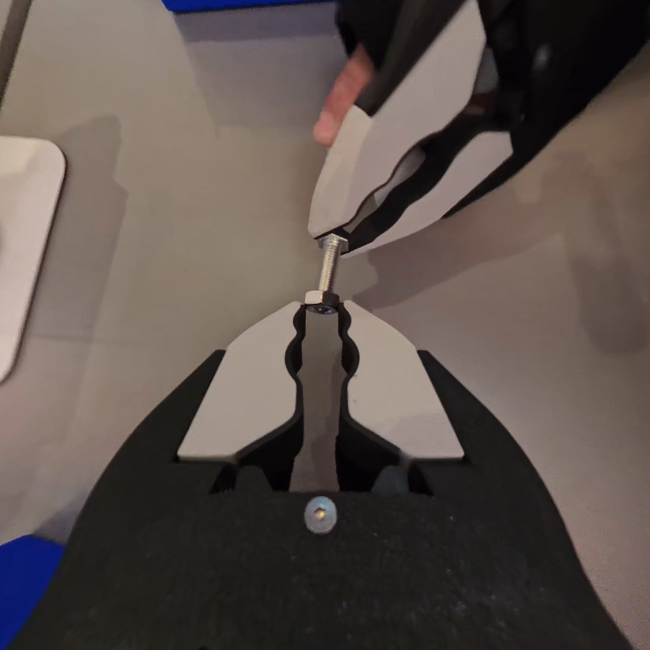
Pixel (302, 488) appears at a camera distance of 7.6 inches.
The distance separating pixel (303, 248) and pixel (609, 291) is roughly 8.5 inches.
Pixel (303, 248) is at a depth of 8.5 inches.
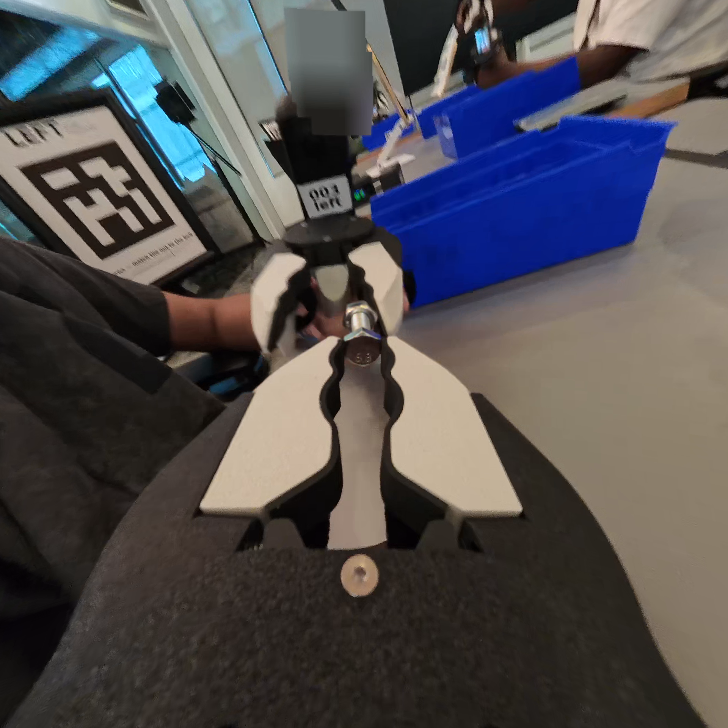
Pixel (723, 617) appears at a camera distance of 4.8 inches.
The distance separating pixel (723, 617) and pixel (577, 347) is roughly 6.8 inches.
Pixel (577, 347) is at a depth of 9.8 inches.
